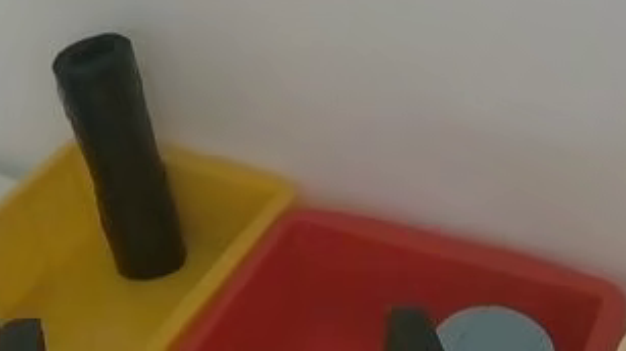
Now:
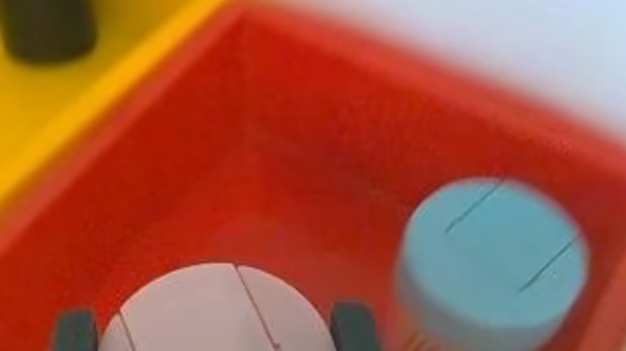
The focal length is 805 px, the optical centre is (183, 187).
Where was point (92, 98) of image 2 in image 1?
[198, 292]
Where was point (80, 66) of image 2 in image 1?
[178, 274]
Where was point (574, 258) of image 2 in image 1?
[545, 348]
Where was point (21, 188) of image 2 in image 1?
out of view
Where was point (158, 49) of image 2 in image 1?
[238, 253]
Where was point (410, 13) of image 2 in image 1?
[412, 201]
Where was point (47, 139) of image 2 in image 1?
[172, 324]
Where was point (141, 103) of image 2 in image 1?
[233, 291]
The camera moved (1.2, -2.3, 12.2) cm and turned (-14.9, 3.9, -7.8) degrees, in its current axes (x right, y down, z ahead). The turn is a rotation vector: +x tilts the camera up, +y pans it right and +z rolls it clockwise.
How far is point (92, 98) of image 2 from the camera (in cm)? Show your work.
Same point in image 1: (198, 292)
Lens distortion: small
With the camera's turn undone = (198, 292) rotated by (14.9, -3.9, 7.8) degrees = (143, 79)
Parallax in x = 143 - 92 = 51 px
Pixels from centre = 143 - 183 = -40 px
Depth = (focal length · move right - pixels from centre · move ahead) / parallax = (805 · 1.2 - (-40) · 12.2) / 51 = (966 - (-488)) / 51 = 1454 / 51 = 28.5 cm
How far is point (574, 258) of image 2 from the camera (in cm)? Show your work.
Same point in image 1: (545, 348)
Lens distortion: small
With the camera's turn undone = (545, 348) rotated by (14.9, -3.9, 7.8) degrees = (463, 177)
Parallax in x = 463 - 574 = -111 px
Pixels from centre = 463 - 183 = 280 px
Depth = (focal length · move right - pixels from centre · move ahead) / parallax = (805 · 1.2 - 280 · 12.2) / (-111) = (966 - 3416) / (-111) = -2450 / (-111) = 22.1 cm
